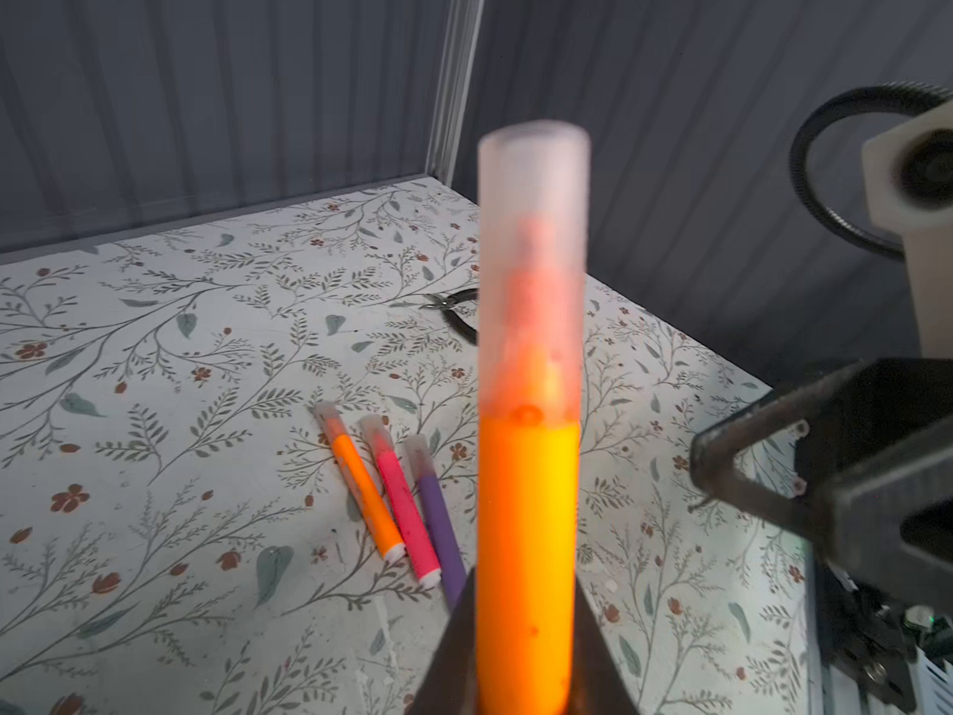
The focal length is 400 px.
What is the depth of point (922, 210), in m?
0.125
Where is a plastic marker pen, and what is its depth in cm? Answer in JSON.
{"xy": [389, 542], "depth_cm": 26.7}
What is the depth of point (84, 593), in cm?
21.4
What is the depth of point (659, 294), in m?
0.680
